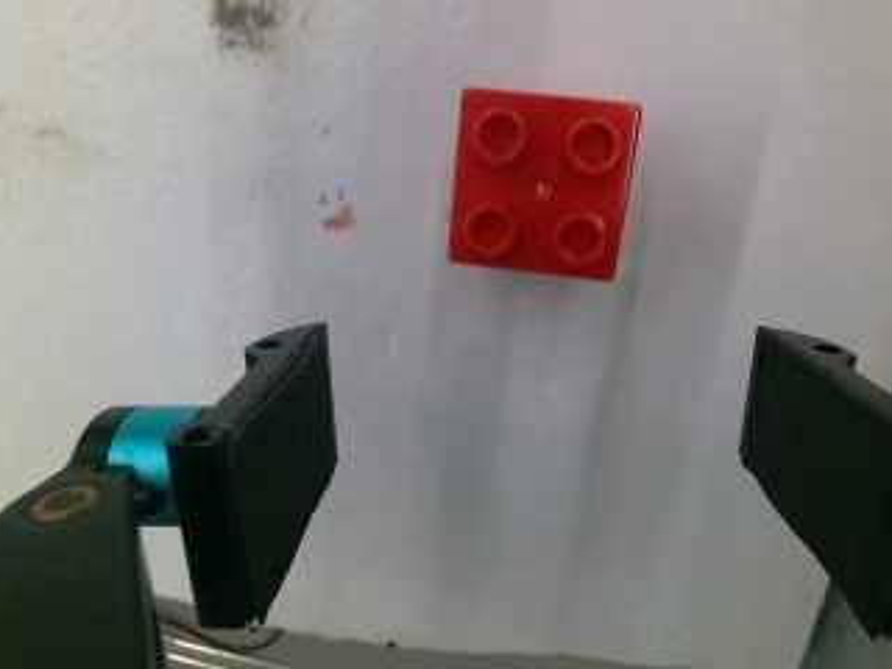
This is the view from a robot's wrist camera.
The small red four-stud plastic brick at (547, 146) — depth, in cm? 10.6 centimeters.
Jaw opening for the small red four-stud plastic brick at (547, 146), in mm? 30 millimeters.
